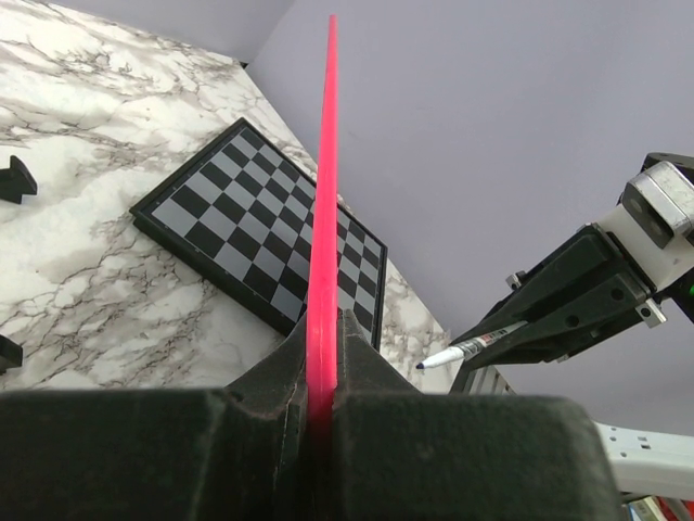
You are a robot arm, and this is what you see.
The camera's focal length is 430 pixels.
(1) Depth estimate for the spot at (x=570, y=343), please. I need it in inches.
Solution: 12.1 inches
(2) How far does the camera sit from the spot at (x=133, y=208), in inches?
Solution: 15.2 inches
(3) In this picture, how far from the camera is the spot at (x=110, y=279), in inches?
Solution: 13.8 inches
